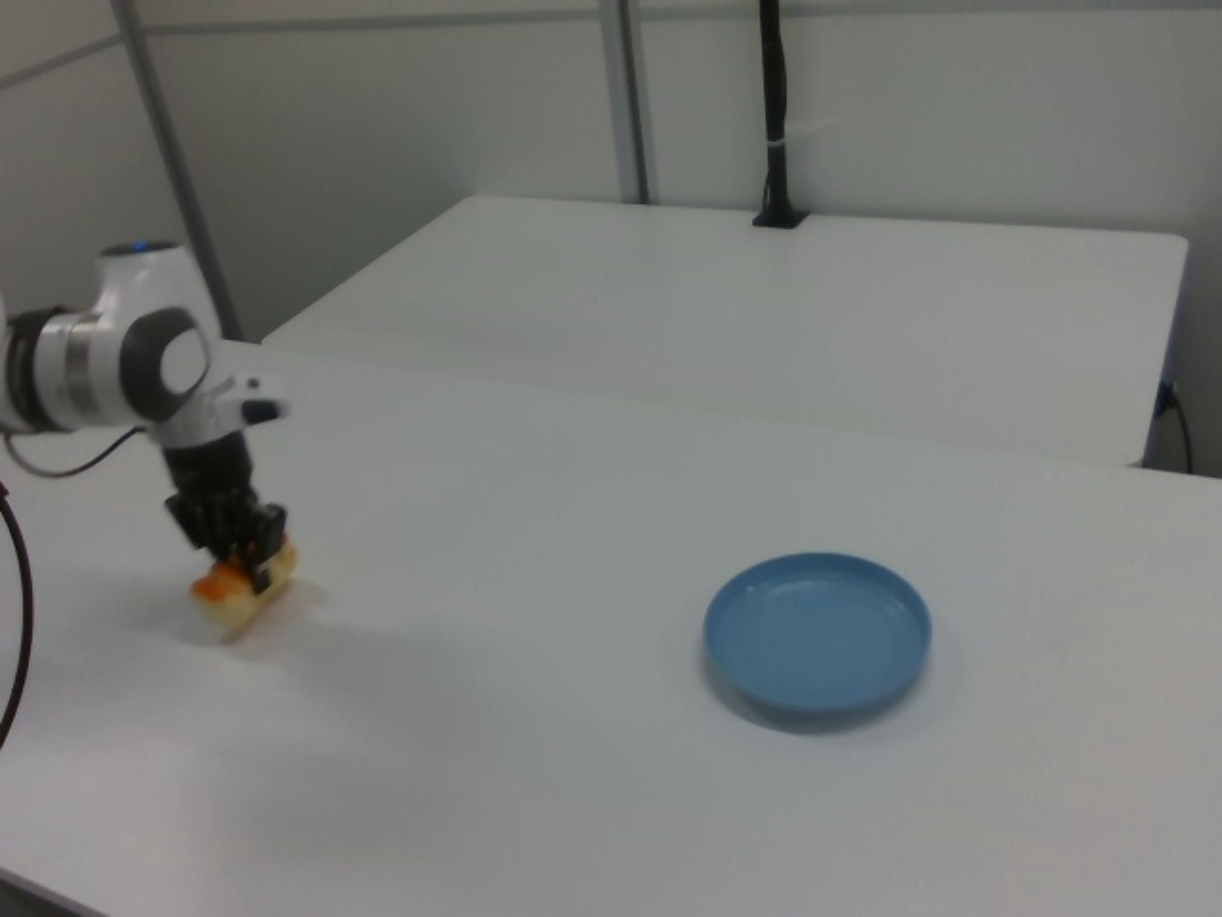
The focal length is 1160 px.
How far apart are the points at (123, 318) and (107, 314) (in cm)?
1.6
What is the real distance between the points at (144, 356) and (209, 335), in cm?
11.0
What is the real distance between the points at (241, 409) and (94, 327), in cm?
16.3
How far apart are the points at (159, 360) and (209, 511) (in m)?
0.233
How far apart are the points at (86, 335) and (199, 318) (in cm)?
11.1
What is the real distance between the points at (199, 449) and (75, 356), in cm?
17.4
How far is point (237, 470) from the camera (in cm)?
108.4
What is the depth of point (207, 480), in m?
1.069
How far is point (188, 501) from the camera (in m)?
1.127
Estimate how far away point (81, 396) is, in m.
0.920
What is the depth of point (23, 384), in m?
0.921
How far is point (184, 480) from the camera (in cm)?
107.0
